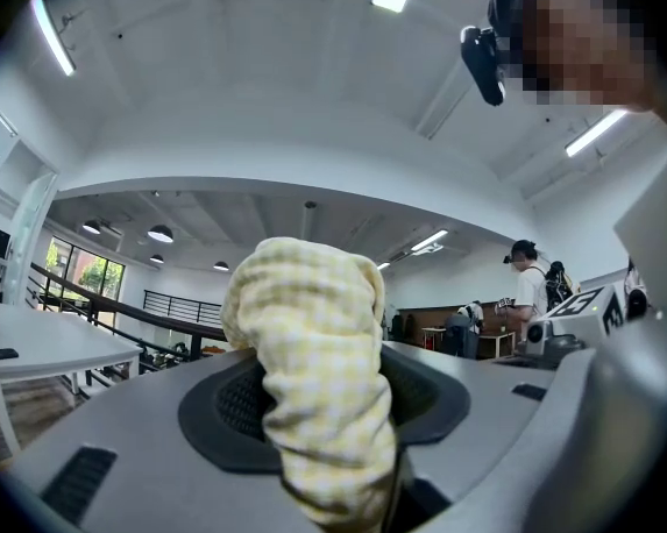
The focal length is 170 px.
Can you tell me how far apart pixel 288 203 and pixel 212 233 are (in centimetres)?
316.6

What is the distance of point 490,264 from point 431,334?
2.51 m

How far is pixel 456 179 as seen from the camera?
5.778ft

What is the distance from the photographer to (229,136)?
4.288 feet

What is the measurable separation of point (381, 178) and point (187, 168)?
175.5cm

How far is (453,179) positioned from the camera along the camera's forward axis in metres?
1.75

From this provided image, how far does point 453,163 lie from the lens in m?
1.83

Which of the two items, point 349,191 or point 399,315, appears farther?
point 399,315

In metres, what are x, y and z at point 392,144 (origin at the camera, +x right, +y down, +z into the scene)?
(0.662, -1.338, 1.657)

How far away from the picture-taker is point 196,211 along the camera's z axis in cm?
380.4

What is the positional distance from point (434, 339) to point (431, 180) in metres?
4.54

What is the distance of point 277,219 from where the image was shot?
464.9 centimetres

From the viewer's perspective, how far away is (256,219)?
15.138ft

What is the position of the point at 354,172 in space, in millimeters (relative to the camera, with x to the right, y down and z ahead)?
(191, -838, 1454)

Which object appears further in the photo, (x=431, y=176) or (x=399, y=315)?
(x=399, y=315)

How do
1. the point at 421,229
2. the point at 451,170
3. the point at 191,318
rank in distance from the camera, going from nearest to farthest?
the point at 451,170, the point at 421,229, the point at 191,318

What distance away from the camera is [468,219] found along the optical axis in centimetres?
163.4

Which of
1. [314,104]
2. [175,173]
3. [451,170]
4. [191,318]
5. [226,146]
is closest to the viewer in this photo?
[175,173]

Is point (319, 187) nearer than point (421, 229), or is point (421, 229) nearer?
point (319, 187)

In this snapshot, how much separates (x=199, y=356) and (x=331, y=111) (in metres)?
2.59

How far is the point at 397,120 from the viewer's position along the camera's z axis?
1.80 m

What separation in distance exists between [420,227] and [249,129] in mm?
4253

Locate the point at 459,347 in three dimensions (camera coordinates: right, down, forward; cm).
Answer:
(131.8, 84.9, 153.5)
